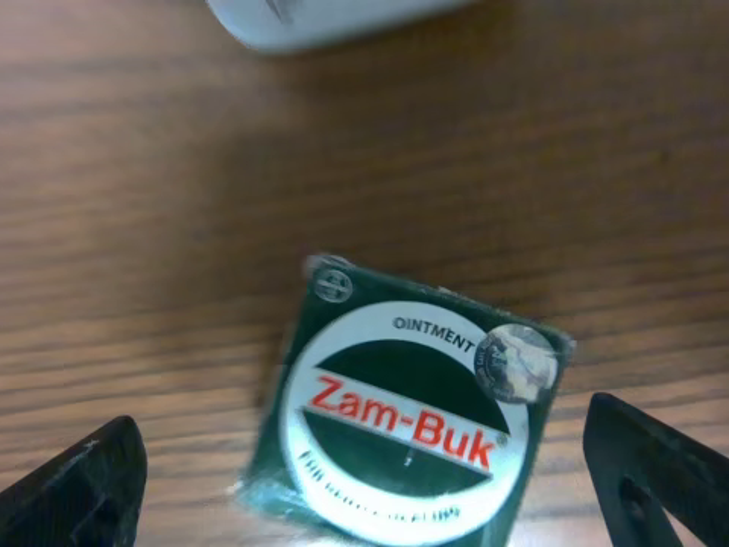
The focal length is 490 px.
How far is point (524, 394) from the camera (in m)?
0.110
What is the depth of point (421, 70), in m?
0.141
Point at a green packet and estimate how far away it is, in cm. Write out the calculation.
Pixel: (404, 424)
Opposite edges: (280, 378), (534, 456)
Size in the image = √((534 − 280)² + (456 − 378)²) = 266 px
Real size ≈ 6.0 cm
Depth = focal length × real size / size in the image = 490 × 6.0 / 266 = 11.1 cm
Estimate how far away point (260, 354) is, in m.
0.142
